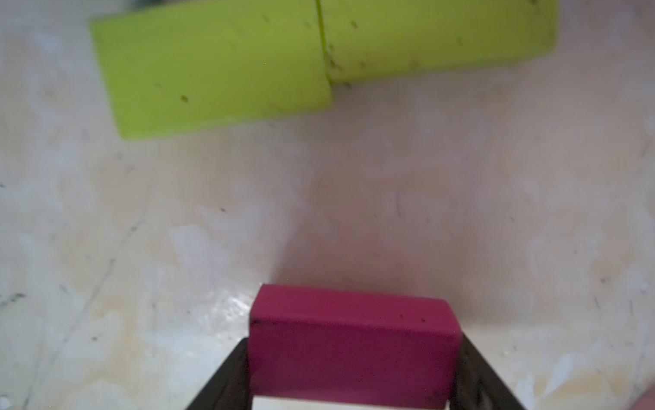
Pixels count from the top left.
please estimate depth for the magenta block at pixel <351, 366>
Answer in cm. around 8.6 cm
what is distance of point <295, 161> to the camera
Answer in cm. around 9.8 cm
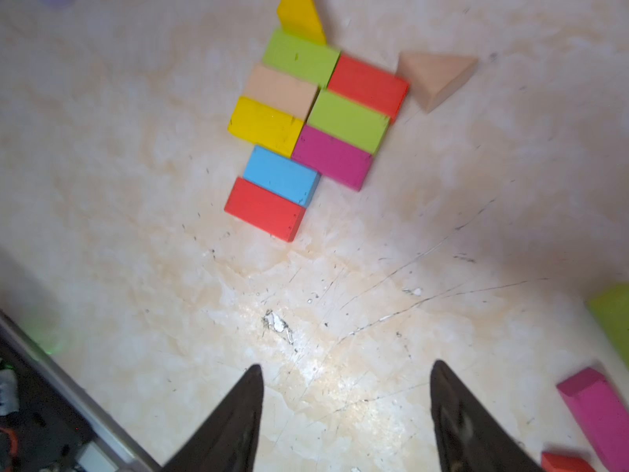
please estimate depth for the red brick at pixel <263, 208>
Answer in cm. around 21.8 cm
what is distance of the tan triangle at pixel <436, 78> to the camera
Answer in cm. around 18.0 cm
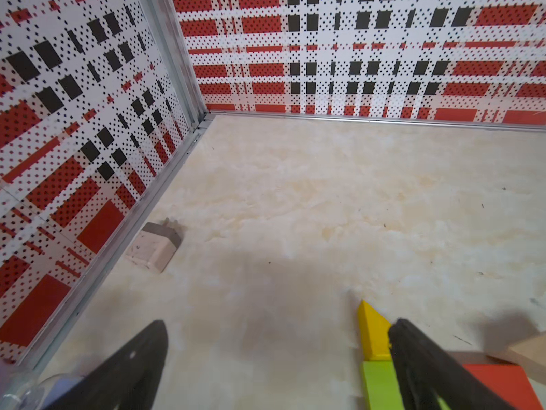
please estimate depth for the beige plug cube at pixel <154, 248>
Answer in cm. around 25.8 cm
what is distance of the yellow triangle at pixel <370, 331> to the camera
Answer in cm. around 18.5 cm
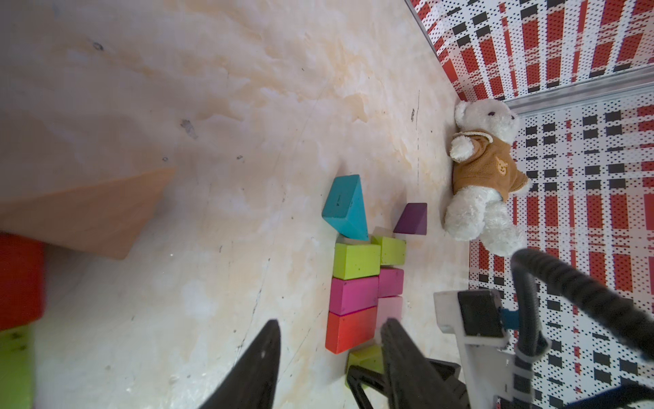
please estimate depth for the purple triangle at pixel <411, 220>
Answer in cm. around 30.4 cm
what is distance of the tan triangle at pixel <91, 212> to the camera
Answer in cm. around 8.2 cm
